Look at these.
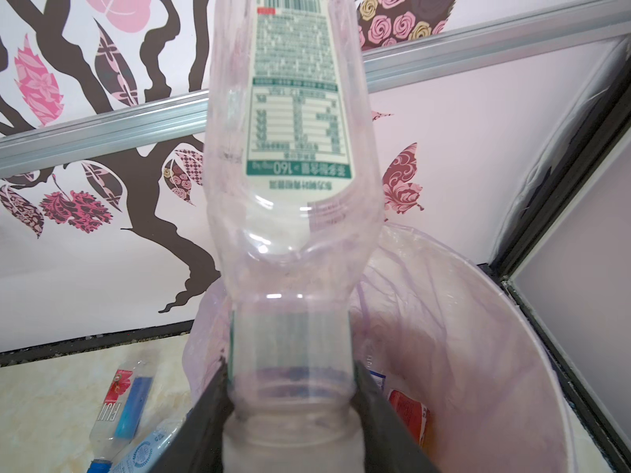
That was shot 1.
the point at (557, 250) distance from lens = 49 cm
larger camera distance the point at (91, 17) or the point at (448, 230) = the point at (448, 230)
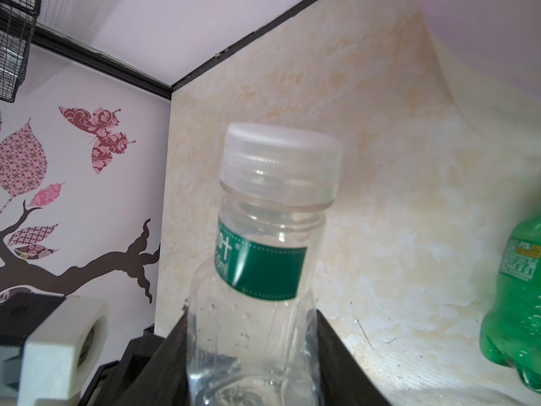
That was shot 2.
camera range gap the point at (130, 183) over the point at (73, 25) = 19 cm
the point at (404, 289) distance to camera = 29 cm
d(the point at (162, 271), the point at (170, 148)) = 35 cm
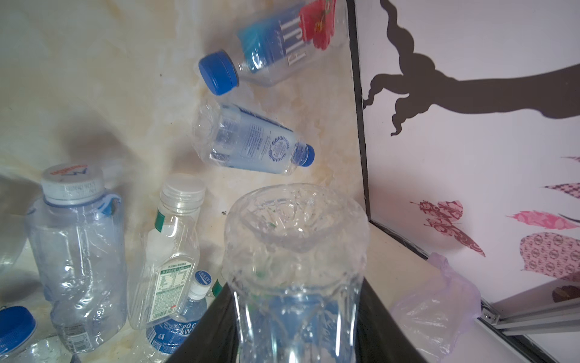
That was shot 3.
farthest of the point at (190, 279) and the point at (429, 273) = the point at (429, 273)
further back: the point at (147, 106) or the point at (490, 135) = the point at (490, 135)
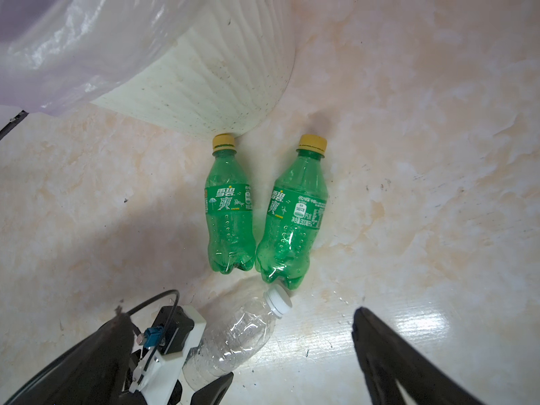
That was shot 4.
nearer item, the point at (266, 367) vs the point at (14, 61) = the point at (14, 61)
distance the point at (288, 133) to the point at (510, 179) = 22 cm
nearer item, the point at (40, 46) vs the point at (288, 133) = the point at (40, 46)
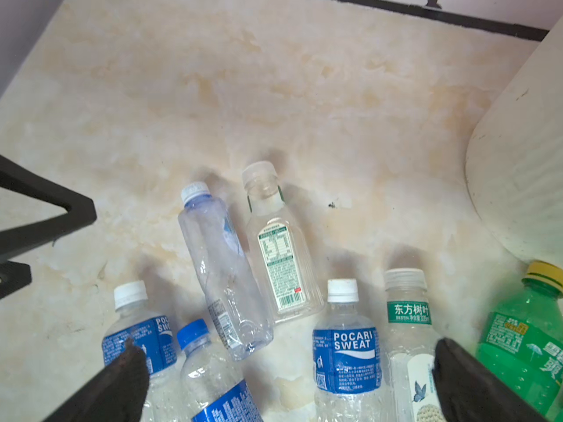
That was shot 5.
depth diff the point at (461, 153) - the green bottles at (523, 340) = 10 cm
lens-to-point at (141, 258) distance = 37 cm
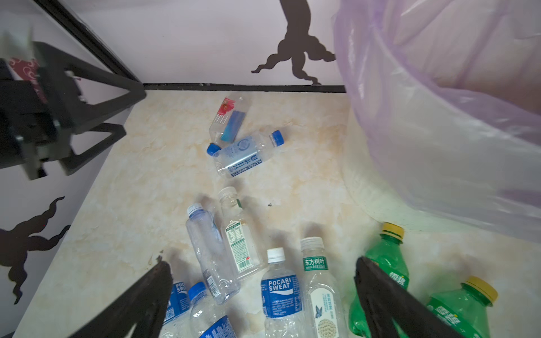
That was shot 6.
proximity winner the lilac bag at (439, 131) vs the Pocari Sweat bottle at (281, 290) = the lilac bag
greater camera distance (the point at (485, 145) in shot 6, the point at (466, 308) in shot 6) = the point at (466, 308) in shot 6
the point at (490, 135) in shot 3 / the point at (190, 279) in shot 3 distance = 45 cm
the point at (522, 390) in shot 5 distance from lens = 25 cm
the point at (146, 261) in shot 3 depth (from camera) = 20 cm
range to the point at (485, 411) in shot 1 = 27 cm
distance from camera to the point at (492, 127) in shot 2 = 25 cm
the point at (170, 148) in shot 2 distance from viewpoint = 67 cm
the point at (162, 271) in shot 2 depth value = 65 cm
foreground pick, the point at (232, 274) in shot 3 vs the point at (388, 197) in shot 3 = the point at (232, 274) in shot 3
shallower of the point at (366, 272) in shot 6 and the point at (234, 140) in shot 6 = the point at (366, 272) in shot 6
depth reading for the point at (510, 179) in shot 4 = 25 cm
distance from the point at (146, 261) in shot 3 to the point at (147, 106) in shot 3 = 14 cm
